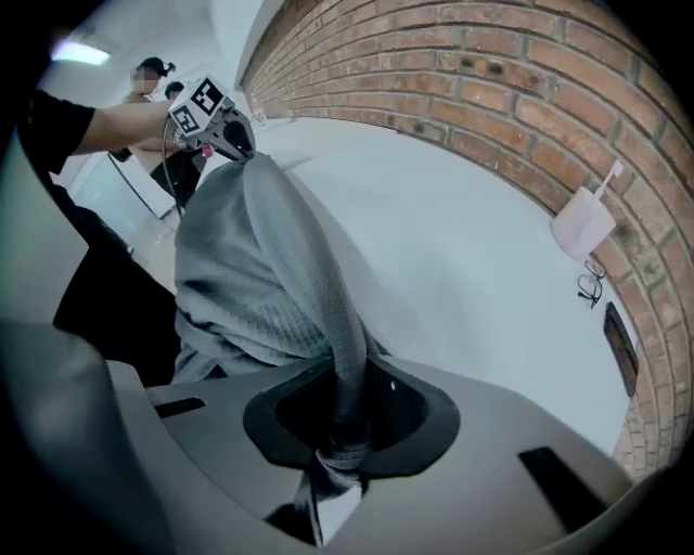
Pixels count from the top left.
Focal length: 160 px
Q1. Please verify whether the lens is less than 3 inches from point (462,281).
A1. No.

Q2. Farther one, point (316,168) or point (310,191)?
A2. Point (316,168).

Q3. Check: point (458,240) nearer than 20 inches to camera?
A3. Yes.

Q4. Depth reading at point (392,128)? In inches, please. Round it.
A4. 16 inches.

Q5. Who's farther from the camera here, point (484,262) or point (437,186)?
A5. Point (437,186).

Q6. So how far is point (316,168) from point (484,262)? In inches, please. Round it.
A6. 13 inches.

